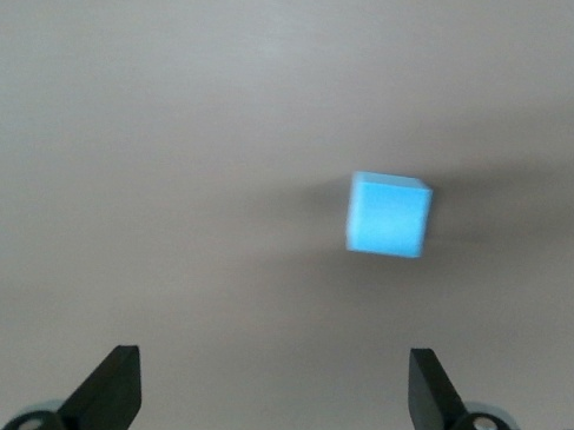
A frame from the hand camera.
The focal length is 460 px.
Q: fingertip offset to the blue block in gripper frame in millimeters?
86 mm right, 21 mm up, 254 mm forward

